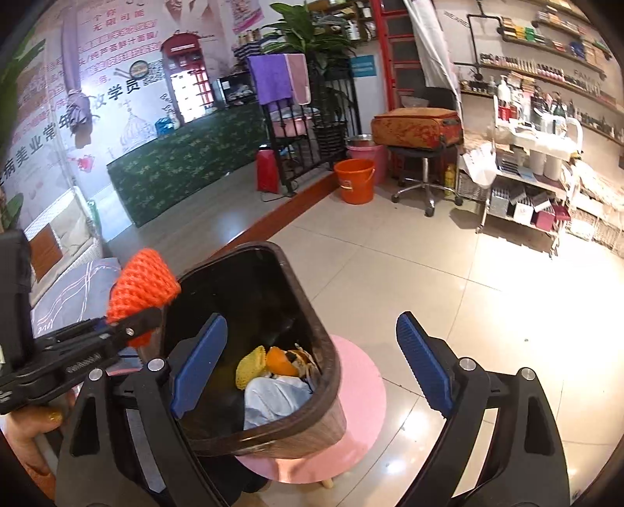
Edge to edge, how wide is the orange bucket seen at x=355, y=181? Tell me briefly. Probably around 26.5 centimetres.
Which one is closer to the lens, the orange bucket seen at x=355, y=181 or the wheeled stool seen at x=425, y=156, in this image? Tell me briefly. I'd say the wheeled stool.
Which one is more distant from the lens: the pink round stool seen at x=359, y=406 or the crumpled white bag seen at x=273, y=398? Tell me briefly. the pink round stool
